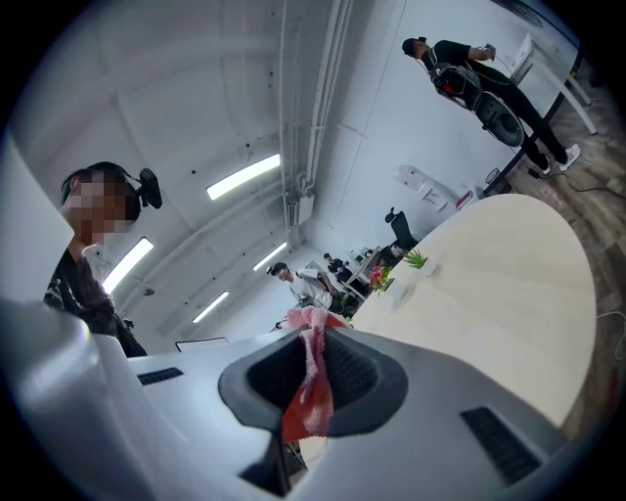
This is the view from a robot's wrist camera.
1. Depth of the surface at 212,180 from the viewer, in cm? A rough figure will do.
~231 cm
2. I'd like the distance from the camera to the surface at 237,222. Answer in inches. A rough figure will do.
~125 in
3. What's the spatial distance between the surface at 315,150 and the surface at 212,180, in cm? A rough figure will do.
~212 cm
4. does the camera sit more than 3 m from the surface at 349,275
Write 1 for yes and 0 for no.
1
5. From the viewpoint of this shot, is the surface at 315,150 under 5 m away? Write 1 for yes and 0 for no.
1
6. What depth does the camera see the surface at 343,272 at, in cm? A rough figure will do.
~452 cm
